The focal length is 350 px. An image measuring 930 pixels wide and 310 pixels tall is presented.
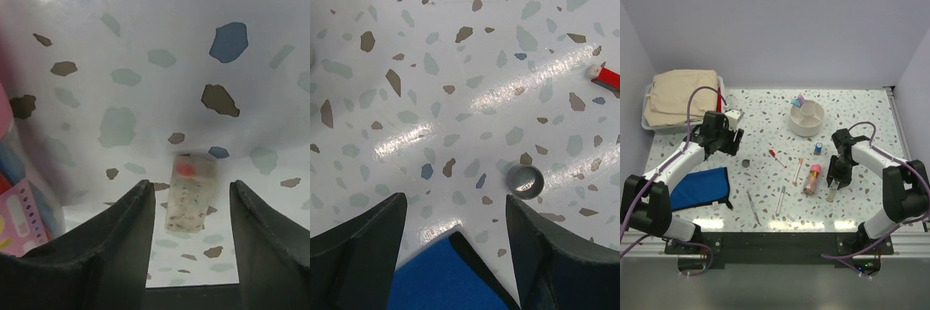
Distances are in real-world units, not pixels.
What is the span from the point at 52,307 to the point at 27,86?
0.338 ft

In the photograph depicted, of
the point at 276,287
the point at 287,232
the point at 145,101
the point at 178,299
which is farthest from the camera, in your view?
the point at 178,299

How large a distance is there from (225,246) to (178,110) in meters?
0.127

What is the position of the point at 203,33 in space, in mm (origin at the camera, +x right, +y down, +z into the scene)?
(16, -39, 110)

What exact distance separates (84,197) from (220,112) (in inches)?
3.94

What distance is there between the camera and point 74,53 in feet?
0.405

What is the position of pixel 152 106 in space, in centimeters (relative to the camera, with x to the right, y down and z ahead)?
(-0.1, -1.9, 13.8)

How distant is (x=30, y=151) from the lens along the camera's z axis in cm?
17.2

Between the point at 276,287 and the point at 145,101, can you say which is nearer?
the point at 276,287

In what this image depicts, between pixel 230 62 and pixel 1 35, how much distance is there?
0.259 ft

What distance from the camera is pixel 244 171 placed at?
0.163 metres

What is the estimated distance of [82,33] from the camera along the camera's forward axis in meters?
0.116

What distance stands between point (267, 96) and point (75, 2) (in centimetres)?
7.4

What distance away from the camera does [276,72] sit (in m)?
0.117

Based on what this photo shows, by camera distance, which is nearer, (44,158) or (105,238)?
(105,238)

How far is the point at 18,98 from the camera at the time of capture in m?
0.145

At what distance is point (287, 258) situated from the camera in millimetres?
65

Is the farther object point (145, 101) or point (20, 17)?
point (145, 101)

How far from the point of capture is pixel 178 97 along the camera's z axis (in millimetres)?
133

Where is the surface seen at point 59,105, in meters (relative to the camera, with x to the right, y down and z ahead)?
(-0.039, -0.020, 0.145)

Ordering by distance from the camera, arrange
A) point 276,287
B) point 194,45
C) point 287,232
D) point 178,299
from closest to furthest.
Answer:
point 276,287 < point 287,232 < point 194,45 < point 178,299

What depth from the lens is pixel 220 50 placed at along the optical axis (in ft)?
0.373

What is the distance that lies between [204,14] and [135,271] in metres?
0.080
